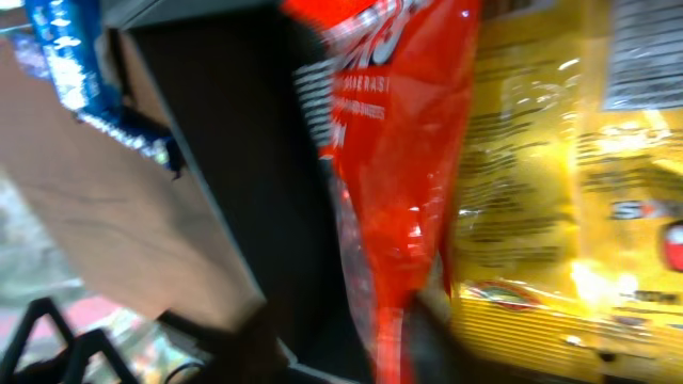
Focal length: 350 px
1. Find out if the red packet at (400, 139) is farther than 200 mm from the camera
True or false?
false
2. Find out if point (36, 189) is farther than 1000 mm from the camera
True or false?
false
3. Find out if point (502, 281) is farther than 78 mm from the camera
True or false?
true
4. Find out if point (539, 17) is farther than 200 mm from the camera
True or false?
false
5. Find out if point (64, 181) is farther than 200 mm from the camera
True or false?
true
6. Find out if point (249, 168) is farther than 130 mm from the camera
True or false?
true
